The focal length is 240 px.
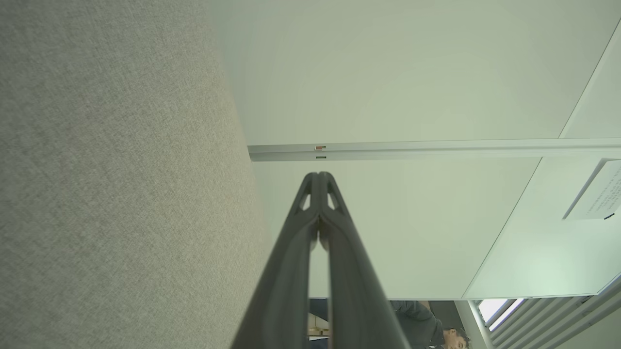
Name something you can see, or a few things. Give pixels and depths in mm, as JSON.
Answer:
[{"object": "pale partition wall", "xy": [388, 72], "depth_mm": 617}]

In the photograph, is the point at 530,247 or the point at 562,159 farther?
the point at 530,247

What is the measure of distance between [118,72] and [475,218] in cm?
109.3

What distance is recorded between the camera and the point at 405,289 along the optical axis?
118.9 centimetres

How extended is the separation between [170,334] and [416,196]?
82.5 cm

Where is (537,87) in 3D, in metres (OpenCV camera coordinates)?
(0.610, -0.212, 0.608)

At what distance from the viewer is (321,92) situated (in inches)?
26.02

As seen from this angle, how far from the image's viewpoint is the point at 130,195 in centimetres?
17.2

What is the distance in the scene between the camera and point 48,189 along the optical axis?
0.12 m

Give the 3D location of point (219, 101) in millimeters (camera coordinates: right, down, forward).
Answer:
(-123, -89, 316)

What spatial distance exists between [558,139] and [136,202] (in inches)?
40.52

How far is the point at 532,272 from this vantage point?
41.20 inches

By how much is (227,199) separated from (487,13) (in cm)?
69.0

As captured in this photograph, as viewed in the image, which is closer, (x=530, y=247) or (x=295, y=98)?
(x=295, y=98)

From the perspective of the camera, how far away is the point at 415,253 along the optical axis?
1.03m

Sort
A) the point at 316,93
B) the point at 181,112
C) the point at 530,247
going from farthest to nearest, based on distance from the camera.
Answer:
the point at 530,247
the point at 316,93
the point at 181,112

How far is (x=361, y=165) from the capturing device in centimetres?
79.5

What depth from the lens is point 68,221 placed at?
13.0 cm
